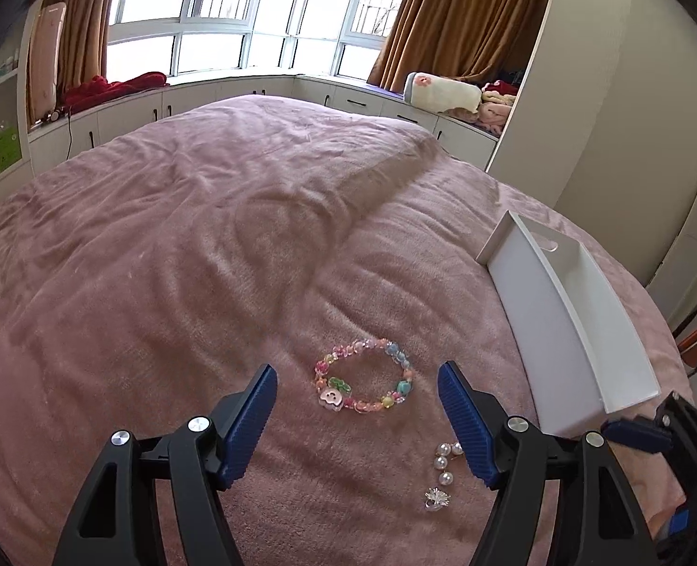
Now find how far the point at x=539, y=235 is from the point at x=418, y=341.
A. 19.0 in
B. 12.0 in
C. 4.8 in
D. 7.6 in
B.
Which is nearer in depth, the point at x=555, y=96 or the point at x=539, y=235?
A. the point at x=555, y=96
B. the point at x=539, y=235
B.
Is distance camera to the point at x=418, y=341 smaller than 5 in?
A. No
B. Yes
A.
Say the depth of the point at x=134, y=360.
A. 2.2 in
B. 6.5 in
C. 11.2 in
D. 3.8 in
B.
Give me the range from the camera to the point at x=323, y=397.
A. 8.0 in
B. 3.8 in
A.
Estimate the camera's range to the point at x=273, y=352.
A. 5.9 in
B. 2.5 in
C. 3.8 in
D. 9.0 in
D.
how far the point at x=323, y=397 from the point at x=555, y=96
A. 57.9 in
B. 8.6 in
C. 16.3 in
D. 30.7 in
A.
